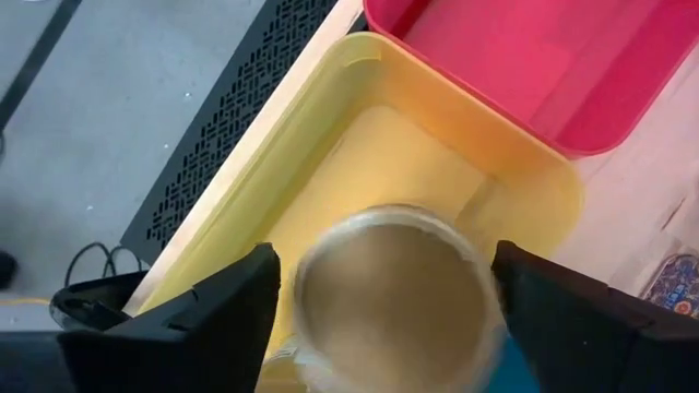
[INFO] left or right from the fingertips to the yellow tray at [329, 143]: left
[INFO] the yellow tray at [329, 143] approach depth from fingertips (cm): 12.3
